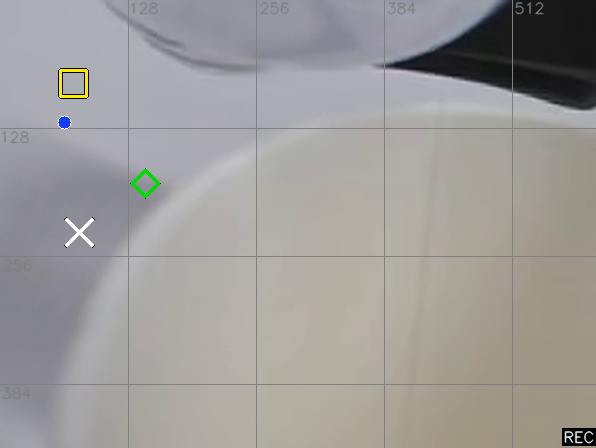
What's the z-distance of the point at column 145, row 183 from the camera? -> about 14.4 inches
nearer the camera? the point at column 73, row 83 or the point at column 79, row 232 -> the point at column 79, row 232
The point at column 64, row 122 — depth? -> about 15.5 inches
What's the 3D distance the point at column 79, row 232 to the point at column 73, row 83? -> about 4.2 inches
